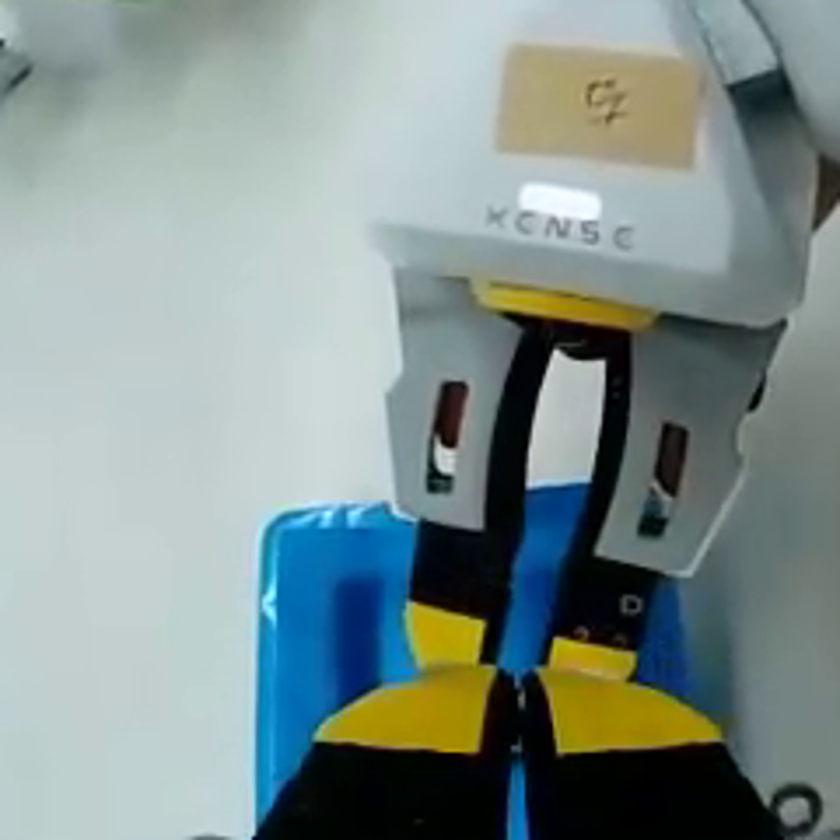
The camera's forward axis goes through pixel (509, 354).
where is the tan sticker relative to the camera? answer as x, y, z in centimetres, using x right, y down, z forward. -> [0.9, -3.0, 9.1]
